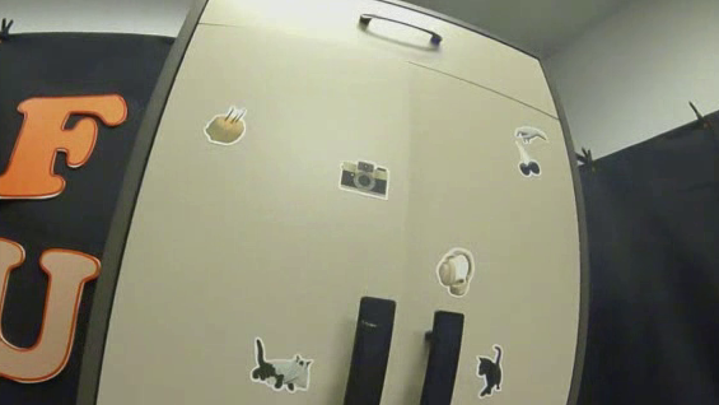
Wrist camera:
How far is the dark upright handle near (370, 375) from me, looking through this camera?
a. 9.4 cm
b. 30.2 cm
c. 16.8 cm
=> b.
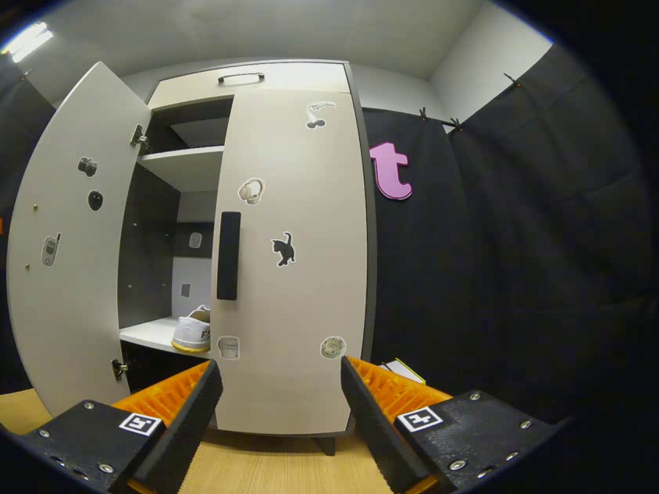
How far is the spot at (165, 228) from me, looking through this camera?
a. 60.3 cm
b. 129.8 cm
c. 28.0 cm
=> a.
